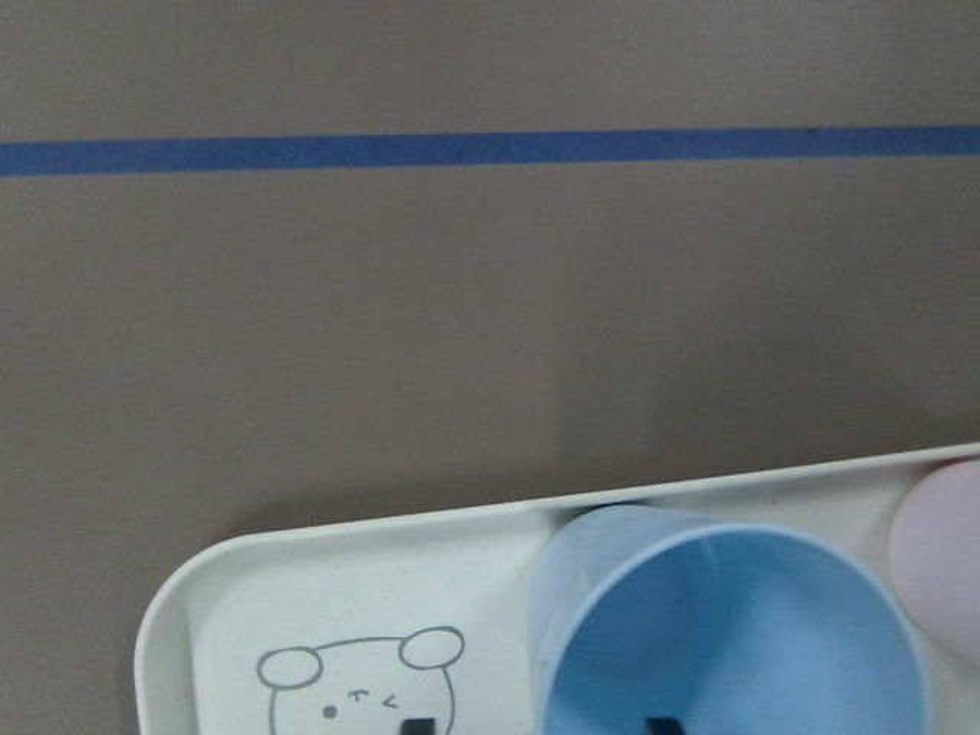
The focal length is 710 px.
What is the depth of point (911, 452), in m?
0.218
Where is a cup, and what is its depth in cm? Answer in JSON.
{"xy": [689, 623], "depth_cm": 21.6}
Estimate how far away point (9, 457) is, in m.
0.204
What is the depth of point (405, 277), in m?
0.216
